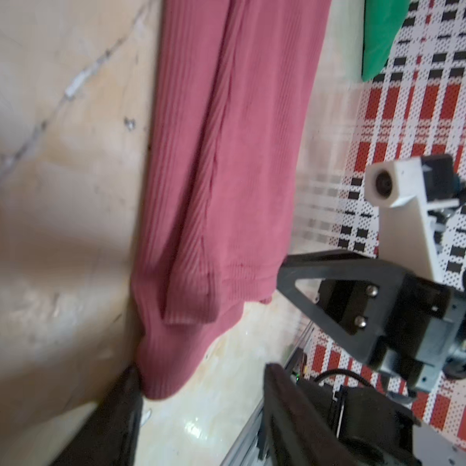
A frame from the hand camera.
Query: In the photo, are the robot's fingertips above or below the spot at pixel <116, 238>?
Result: The robot's fingertips appear below the spot at pixel <116, 238> in the photo.
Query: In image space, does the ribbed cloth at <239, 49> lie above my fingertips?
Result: Yes.
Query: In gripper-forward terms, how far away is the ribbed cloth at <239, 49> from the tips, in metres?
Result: 0.046m along the approach axis.
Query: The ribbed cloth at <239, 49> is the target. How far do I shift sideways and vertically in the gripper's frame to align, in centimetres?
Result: Go 1.5cm right and 10.0cm up.
